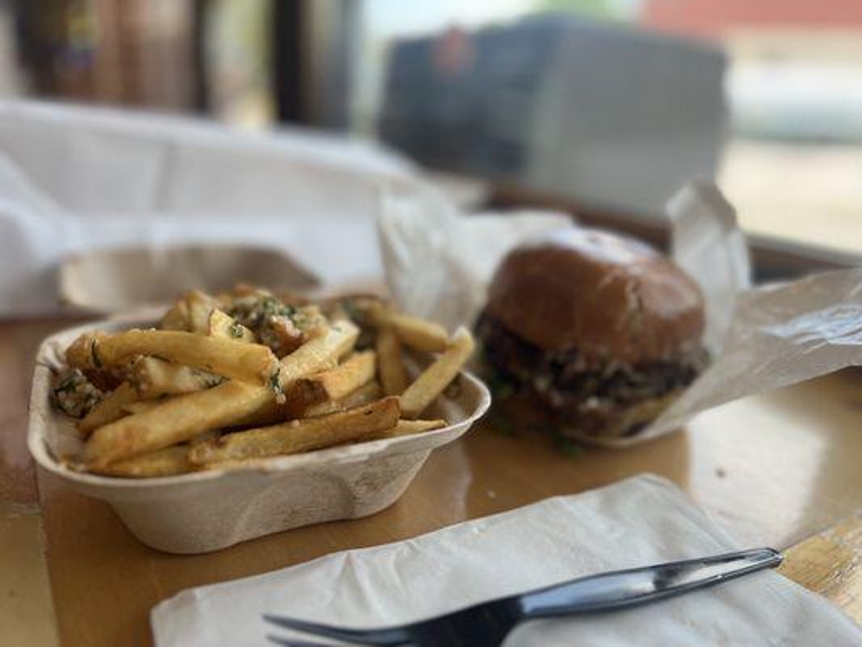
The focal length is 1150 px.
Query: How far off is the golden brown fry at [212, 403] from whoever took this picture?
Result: In this image, the depth of the golden brown fry at [212, 403] is roughly 40.2 centimetres.
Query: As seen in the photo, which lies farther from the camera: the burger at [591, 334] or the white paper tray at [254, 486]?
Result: From the camera's viewpoint, the farther of the burger at [591, 334] and the white paper tray at [254, 486] is the burger.
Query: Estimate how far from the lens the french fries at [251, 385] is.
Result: In this image, the depth of the french fries at [251, 385] is roughly 41.0 centimetres.
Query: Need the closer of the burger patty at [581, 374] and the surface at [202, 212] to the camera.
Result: Of the burger patty at [581, 374] and the surface at [202, 212], the shallower in depth is the burger patty at [581, 374].
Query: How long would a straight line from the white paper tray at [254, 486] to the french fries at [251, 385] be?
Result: The Euclidean distance from the white paper tray at [254, 486] to the french fries at [251, 385] measures 3.6 centimetres.
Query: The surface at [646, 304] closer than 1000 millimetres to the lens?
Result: Yes
